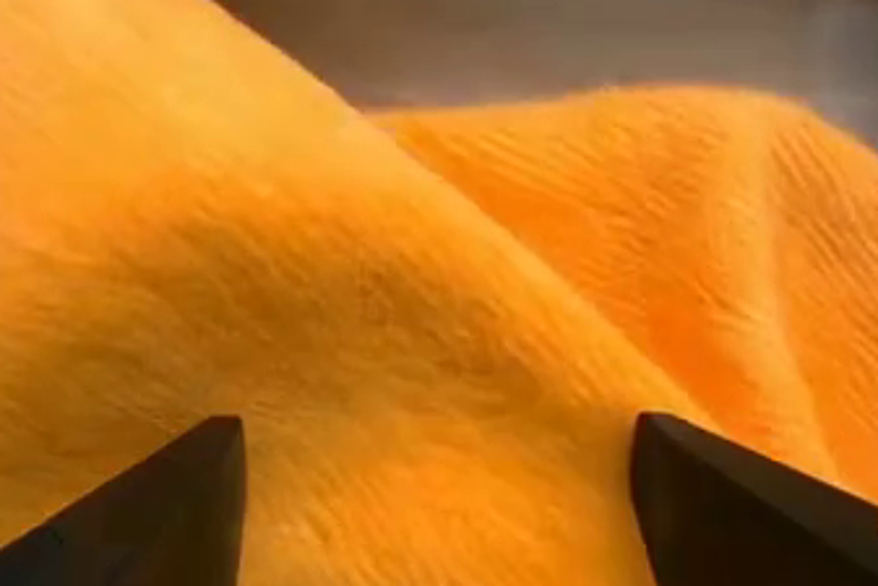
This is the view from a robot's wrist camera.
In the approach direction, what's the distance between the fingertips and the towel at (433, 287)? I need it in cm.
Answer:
0.7 cm from the fingertips.
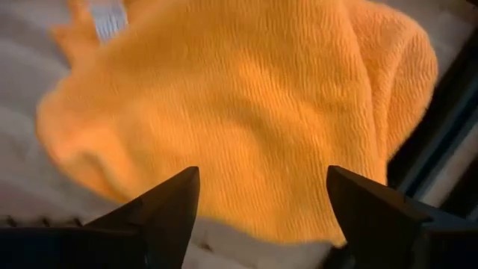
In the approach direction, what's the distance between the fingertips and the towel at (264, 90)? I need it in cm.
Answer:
4.2 cm from the fingertips.
